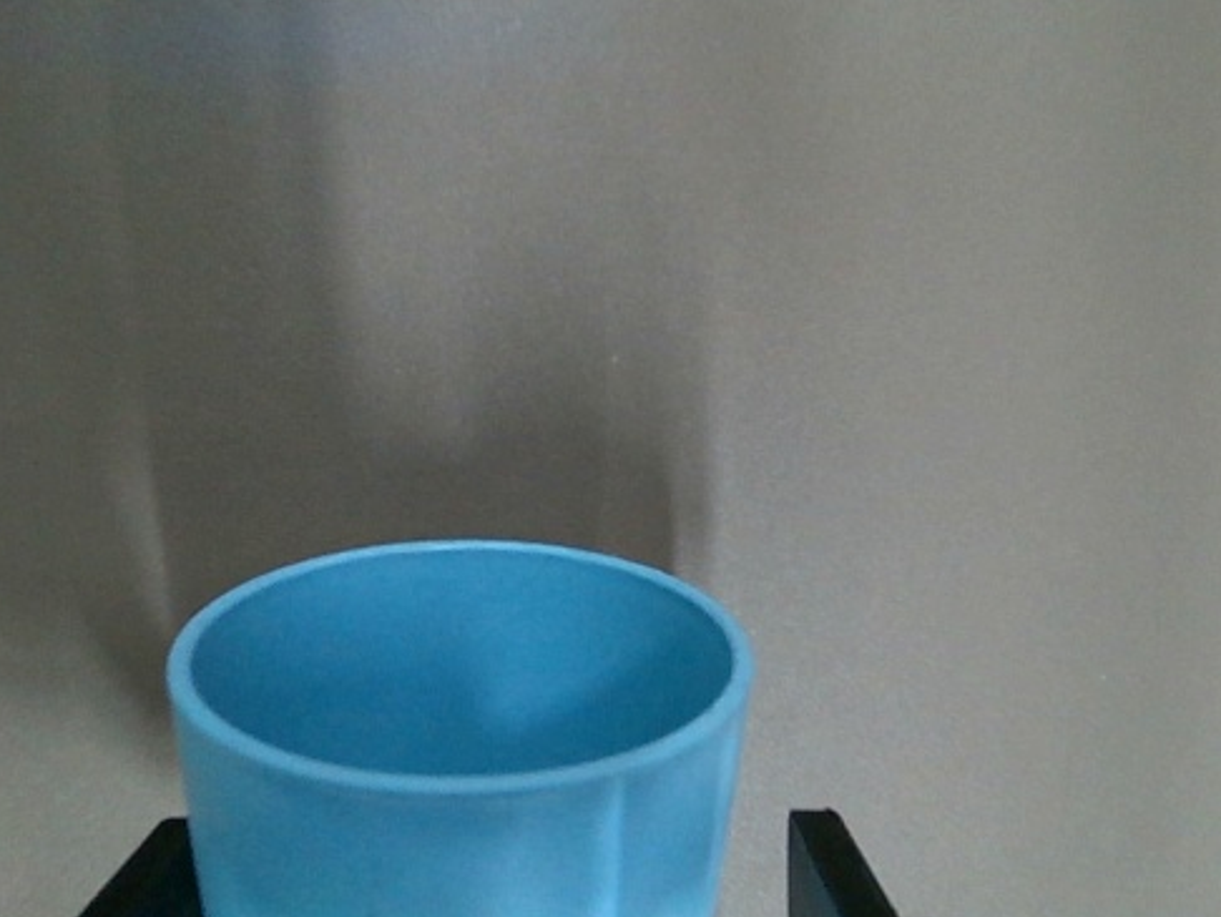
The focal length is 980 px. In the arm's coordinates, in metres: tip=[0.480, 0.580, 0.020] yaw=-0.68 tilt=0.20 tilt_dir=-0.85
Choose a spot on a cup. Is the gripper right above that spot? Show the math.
Cup: pixel (466, 880)
Where the gripper would land: (505, 832)
Gap right in the image ≈ -0.011 m
Gap up in the image ≈ 0.025 m, after correcting for the viewing angle (in raw pixels, the point is below the landing spot)
Image right, in the arm's axes = (cos(yaw), sin(yaw)) = (cos(-0.68), sin(-0.68)) = (0.778, -0.629)
Image up, in the arm's axes = (-sin(yaw), cos(yaw)) = (0.629, 0.778)
Move = gap right × image right + gap up × image up = -0.011 × (0.778, -0.629) + 0.025 × (0.629, 0.778) = (0.007, 0.026) m
Target = tip + move = (0.480, 0.580) + (0.007, 0.026) = (0.487, 0.606) m
Length of the move = √(0.007² + 0.026²) = 0.027 m
Lined up (within 0.02 m)? 0.027 ≥ 0.02, so no
